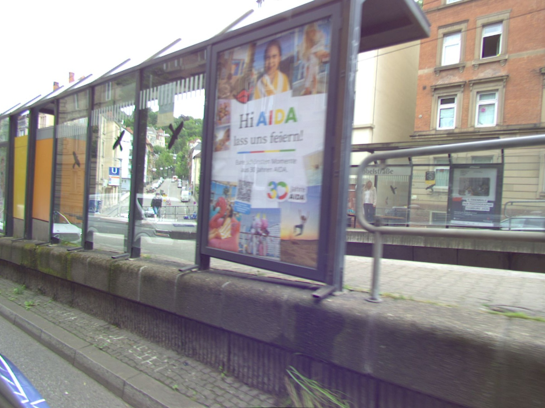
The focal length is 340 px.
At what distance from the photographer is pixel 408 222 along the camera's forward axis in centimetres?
194

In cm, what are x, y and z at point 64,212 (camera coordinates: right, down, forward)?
(-327, 14, 543)

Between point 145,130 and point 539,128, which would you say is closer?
point 539,128

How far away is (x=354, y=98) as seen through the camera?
218cm

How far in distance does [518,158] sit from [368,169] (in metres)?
0.75

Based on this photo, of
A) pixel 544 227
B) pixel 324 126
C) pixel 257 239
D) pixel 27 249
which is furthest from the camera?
pixel 257 239

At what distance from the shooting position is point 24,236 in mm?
6146

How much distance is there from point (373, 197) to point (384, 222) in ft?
0.60

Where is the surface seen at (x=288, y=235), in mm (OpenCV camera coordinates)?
(578, 1094, 12089)

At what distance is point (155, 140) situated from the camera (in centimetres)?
1508

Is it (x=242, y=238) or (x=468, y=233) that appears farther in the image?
(x=242, y=238)

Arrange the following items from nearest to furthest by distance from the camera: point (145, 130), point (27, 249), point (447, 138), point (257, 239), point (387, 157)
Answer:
1. point (447, 138)
2. point (387, 157)
3. point (145, 130)
4. point (27, 249)
5. point (257, 239)

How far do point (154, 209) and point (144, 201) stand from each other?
55.6ft

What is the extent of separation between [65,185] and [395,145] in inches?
213

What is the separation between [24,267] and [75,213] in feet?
6.38

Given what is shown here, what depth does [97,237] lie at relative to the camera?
7118mm

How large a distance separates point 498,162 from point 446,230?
416mm

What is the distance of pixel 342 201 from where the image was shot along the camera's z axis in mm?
2098

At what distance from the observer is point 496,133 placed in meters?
1.67

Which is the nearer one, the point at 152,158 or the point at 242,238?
the point at 242,238

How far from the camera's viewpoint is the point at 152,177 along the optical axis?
52.6 feet

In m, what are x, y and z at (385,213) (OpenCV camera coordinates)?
(0.68, 0.06, 2.04)

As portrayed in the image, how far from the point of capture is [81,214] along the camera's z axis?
195 inches
